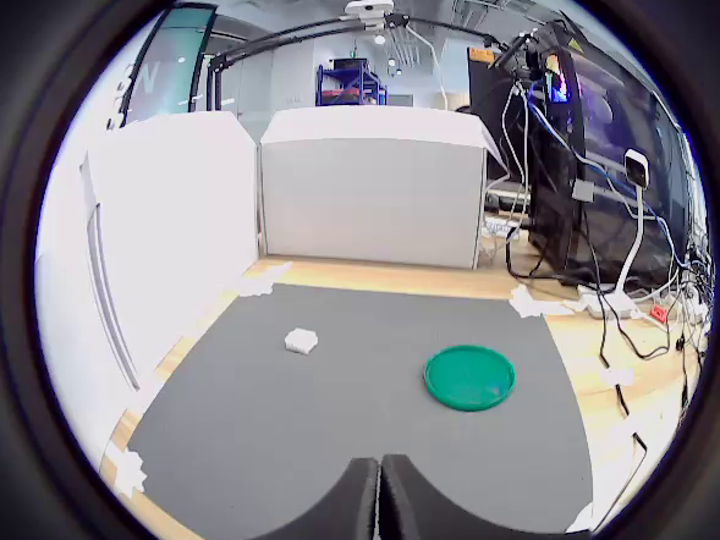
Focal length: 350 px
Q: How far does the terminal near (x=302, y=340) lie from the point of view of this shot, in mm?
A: Around 334 millimetres
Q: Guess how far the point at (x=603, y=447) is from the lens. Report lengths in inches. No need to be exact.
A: Around 6 inches
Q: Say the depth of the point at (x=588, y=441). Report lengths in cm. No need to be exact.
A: Around 18 centimetres
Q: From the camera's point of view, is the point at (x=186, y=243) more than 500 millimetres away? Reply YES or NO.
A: NO
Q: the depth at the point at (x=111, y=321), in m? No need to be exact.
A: Around 0.21 metres
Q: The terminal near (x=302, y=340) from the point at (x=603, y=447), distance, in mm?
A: Around 324 millimetres
